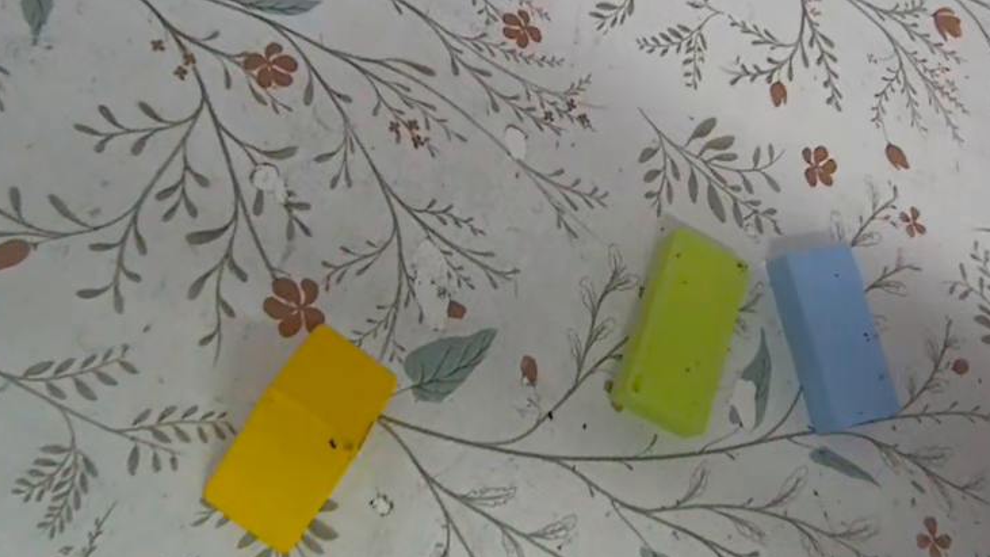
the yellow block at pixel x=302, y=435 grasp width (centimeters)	2.9
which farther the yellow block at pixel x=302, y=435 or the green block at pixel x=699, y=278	green block
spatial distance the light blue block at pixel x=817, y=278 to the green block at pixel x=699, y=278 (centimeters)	4.9
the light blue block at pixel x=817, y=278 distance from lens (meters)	0.331
